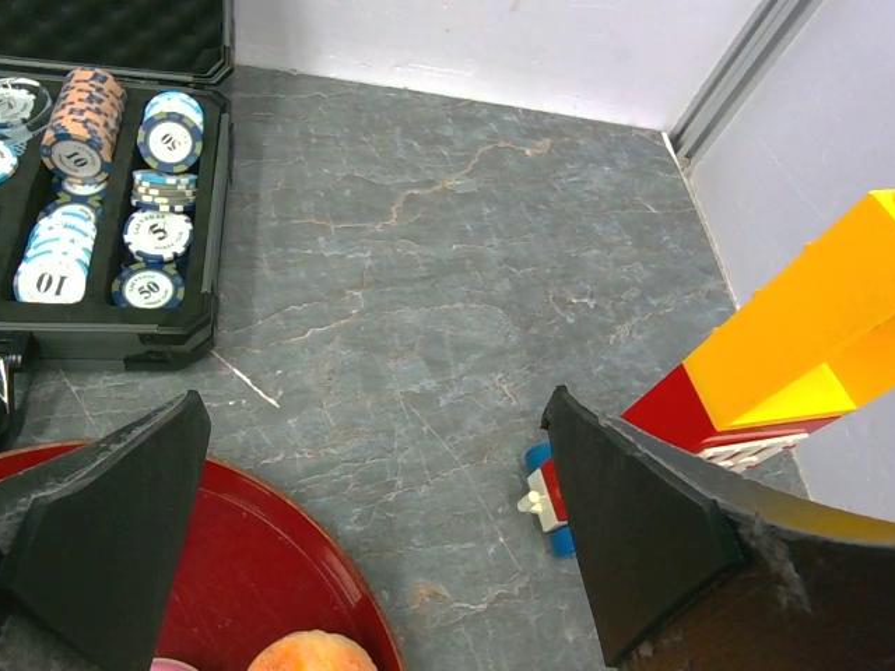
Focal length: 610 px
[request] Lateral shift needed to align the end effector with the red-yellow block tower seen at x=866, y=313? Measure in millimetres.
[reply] right by 141 millimetres
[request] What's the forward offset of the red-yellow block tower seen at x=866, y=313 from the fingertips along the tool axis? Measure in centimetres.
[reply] 3.3 centimetres
